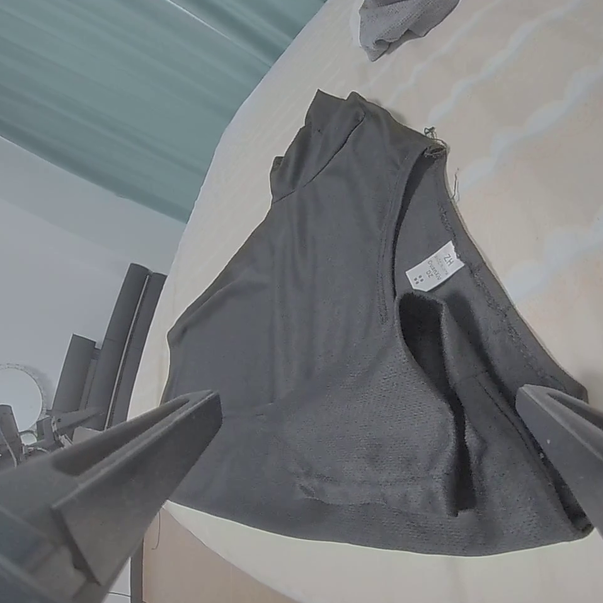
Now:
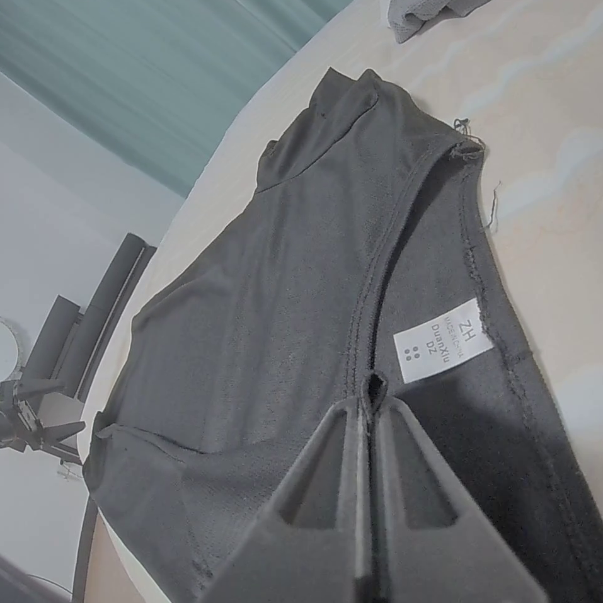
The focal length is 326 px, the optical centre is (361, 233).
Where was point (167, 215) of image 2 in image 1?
[171, 239]
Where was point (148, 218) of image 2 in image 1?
[149, 245]
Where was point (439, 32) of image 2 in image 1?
[404, 53]
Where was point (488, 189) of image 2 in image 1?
[451, 174]
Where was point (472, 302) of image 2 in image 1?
[449, 243]
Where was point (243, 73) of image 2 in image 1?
[221, 92]
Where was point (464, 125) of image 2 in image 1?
[431, 131]
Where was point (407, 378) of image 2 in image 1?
[418, 294]
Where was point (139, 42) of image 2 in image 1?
[115, 77]
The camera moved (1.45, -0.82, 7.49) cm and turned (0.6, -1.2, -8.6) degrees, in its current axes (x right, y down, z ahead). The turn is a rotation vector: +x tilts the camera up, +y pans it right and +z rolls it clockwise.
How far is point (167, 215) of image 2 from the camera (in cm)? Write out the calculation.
Match in image 1: (171, 239)
Lens distortion: too large to triangulate
Estimated depth ≈ 241.9 cm
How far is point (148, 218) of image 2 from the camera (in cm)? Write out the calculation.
Match in image 1: (149, 245)
Lens distortion: too large to triangulate
Estimated depth ≈ 227.0 cm
